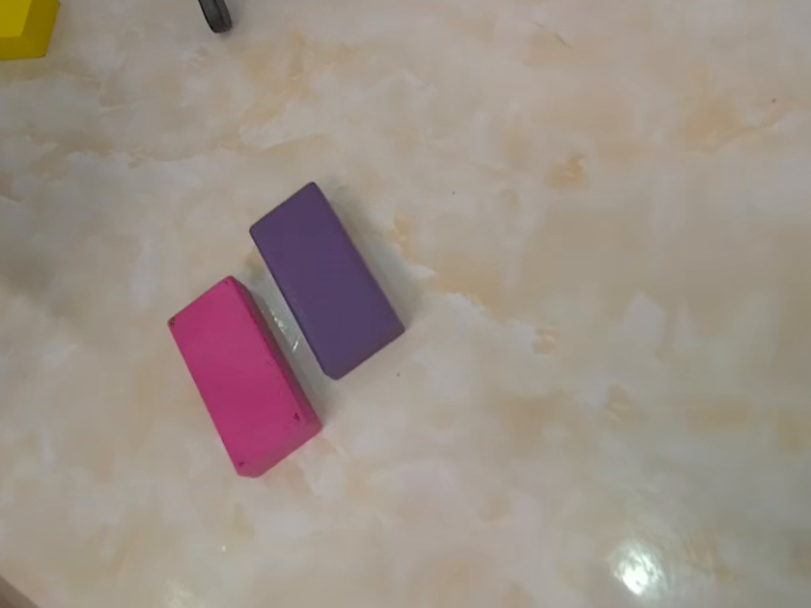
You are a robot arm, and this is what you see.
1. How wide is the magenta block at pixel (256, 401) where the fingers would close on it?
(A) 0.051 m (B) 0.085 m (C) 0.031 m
(C)
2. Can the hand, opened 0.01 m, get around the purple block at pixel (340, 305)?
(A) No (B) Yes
(A)
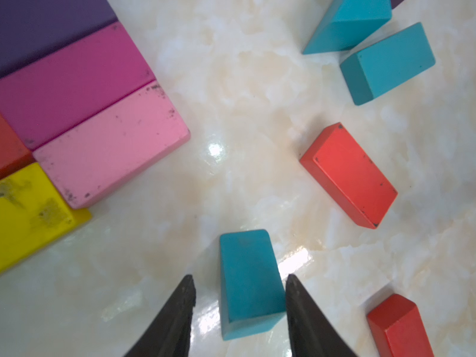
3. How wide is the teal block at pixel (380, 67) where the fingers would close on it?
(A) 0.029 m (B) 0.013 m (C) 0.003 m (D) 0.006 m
(A)
